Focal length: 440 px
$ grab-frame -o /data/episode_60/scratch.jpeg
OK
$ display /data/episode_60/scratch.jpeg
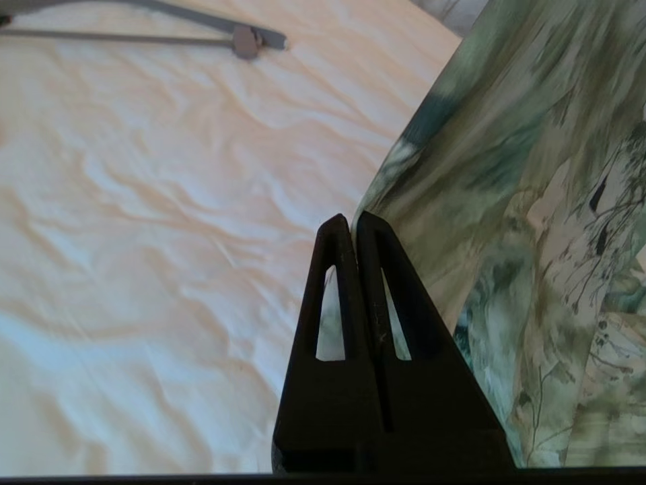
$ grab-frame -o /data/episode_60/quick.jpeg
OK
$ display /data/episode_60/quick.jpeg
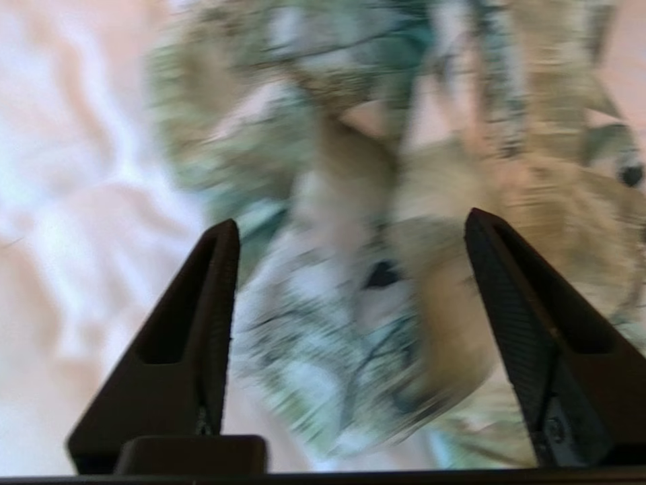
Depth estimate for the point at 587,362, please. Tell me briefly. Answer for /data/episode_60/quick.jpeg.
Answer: About 3.1 in from the camera.
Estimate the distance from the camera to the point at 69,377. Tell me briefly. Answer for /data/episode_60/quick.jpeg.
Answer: The point at 69,377 sits about 7.7 in away.
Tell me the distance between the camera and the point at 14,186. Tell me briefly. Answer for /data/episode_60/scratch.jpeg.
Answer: It's 15.3 in away.
